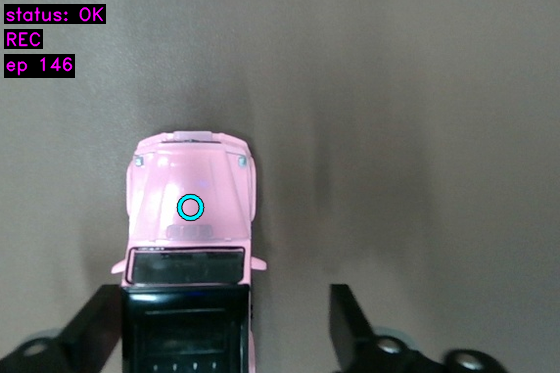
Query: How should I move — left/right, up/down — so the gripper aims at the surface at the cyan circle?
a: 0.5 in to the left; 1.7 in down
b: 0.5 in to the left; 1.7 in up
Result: b
